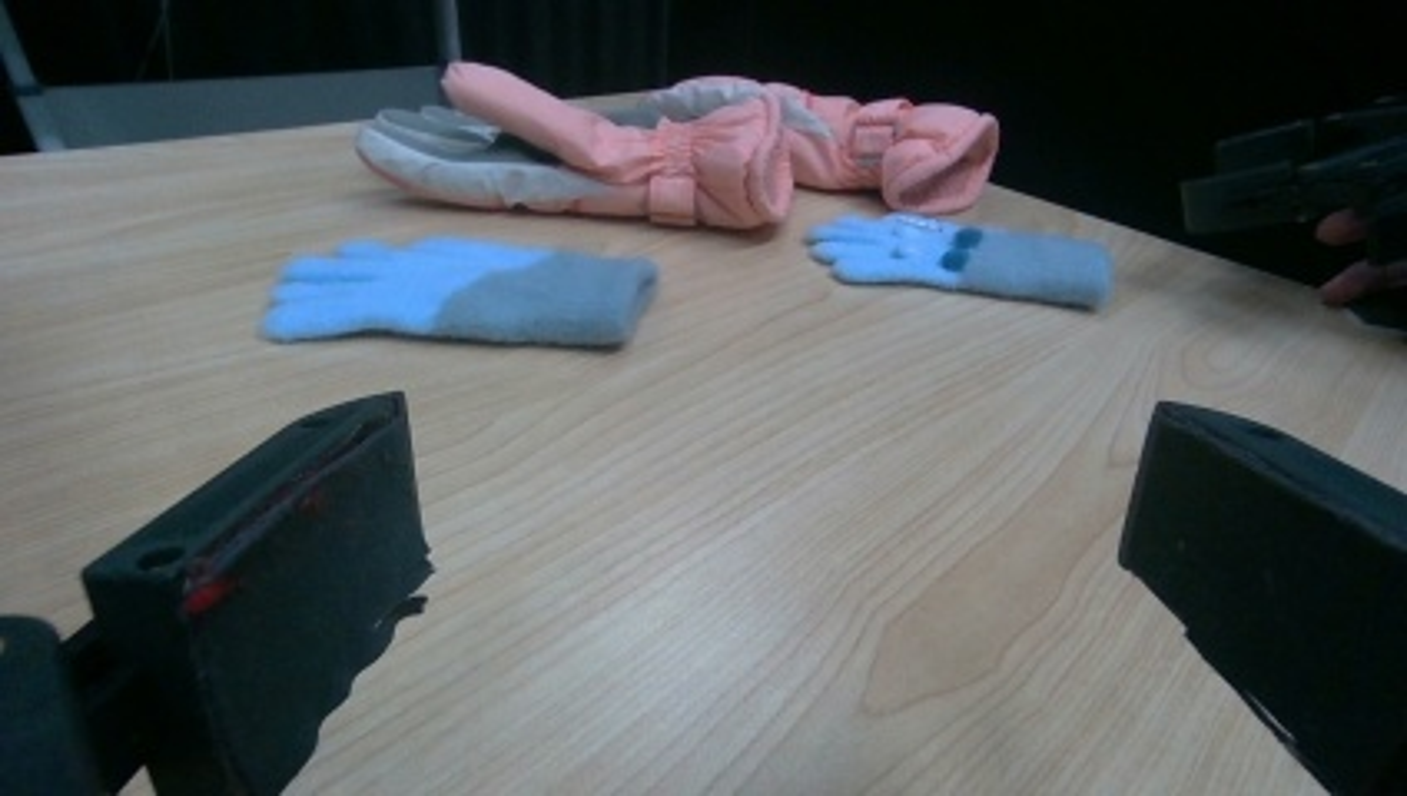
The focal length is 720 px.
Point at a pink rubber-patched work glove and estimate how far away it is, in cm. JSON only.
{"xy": [900, 147], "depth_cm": 38.2}
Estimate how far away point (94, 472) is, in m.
0.182
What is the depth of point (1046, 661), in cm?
15.9
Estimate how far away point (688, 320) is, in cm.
27.7
